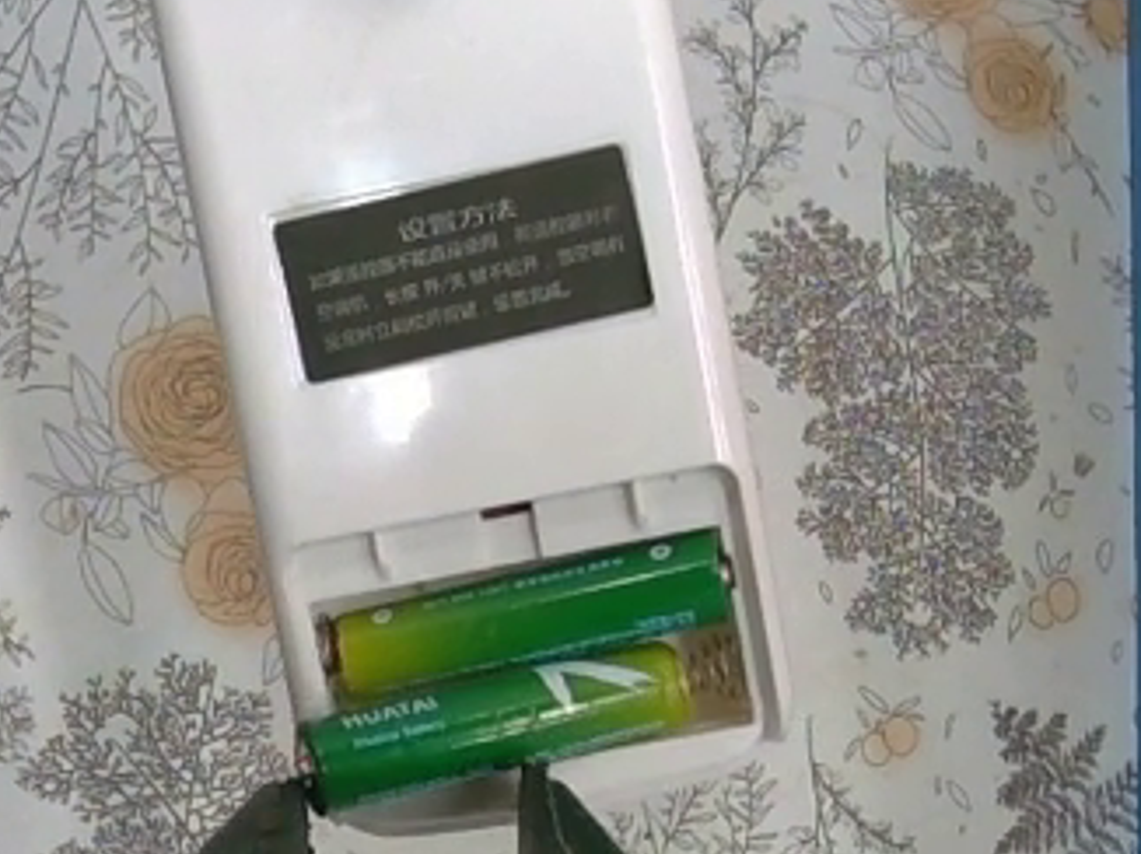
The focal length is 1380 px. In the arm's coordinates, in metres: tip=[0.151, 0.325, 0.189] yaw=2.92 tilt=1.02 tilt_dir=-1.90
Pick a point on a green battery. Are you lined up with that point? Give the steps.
Green battery: at (575, 607)
Spot straight below the gripper: (412, 808)
Offset right in the image ≈ 0.016 m
Offset up in the image ≈ 0.021 m
Image right, in the arm's axes = (cos(yaw), sin(yaw)) = (cos(2.92), sin(2.92)) = (-0.976, 0.220)
Image up, in the arm's axes = (-sin(yaw), cos(yaw)) = (-0.220, -0.976)
Move = offset right × image right + offset up × image up = 0.016 × (-0.976, 0.220) + 0.021 × (-0.220, -0.976) = (-0.020, -0.017) m
New position = tip + move = (0.151, 0.325) + (-0.020, -0.017) = (0.131, 0.308) m
Distance to move = √((-0.020)² + (-0.017)²) = 0.026 m
Lined up (within 0.02 m)? 0.026 ≥ 0.02, so no
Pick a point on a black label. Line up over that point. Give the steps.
Black label: at (418, 274)
Spot straight below the gripper: (412, 808)
Offset right in the image ≈ -0.003 m
Offset up in the image ≈ 0.054 m
Image right, in the arm's axes = (cos(yaw), sin(yaw)) = (cos(2.92), sin(2.92)) = (-0.976, 0.220)
Image up, in the arm's axes = (-sin(yaw), cos(yaw)) = (-0.220, -0.976)
Move = offset right × image right + offset up × image up = -0.003 × (-0.976, 0.220) + 0.054 × (-0.220, -0.976) = (-0.009, -0.053) m
New position = tip + move = (0.151, 0.325) + (-0.009, -0.053) = (0.142, 0.272) m
Distance to move = √((-0.009)² + (-0.053)²) = 0.054 m
Lined up already (within 0.02 m)? 0.054 ≥ 0.02, so no
